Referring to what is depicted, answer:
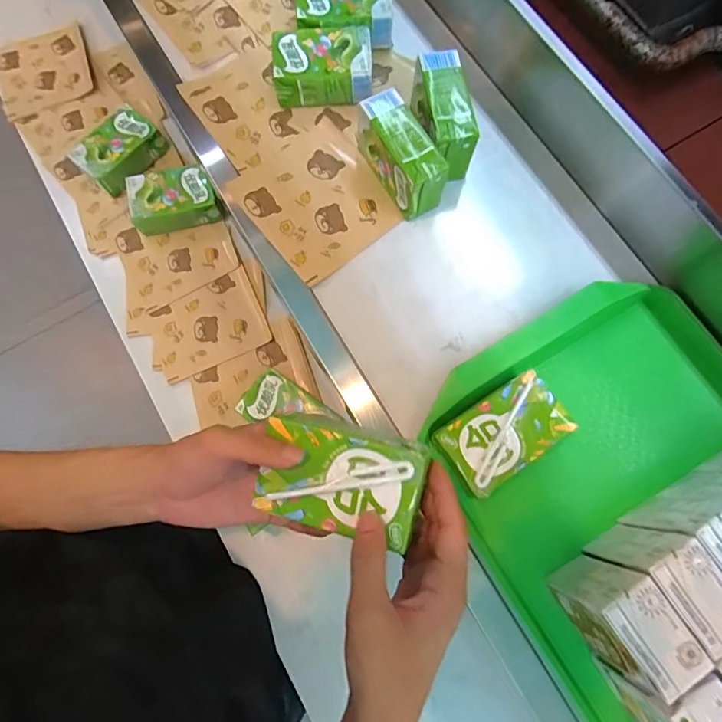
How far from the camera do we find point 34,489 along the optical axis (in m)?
0.330

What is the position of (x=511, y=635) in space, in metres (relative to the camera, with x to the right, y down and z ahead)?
(0.161, 0.294, 0.513)

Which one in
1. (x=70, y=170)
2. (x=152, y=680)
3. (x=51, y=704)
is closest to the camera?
(x=51, y=704)

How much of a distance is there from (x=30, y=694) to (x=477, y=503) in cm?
33.5

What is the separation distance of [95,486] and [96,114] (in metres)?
0.604

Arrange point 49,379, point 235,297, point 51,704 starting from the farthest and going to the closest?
1. point 49,379
2. point 235,297
3. point 51,704

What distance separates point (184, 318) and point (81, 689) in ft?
1.400

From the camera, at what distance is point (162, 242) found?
2.084 feet

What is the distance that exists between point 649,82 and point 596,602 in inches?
60.69

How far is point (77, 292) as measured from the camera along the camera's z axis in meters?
1.454

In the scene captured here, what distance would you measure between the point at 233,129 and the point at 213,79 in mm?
81

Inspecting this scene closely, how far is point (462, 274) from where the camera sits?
49.7 cm

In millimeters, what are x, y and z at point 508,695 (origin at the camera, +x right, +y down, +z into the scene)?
(154, 350, 502)

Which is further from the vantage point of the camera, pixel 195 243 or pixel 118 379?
pixel 118 379

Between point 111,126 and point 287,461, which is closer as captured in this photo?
point 287,461

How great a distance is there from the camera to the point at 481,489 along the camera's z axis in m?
0.396

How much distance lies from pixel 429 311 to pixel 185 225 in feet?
1.189

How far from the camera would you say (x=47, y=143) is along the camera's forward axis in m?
0.674

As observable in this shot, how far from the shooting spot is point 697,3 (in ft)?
4.730

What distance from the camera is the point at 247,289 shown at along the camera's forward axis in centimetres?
61.7

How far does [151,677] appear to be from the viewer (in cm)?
30.1

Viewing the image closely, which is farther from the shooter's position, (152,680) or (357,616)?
(152,680)

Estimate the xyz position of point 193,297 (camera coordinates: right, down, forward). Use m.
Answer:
(-0.215, -0.082, 0.617)
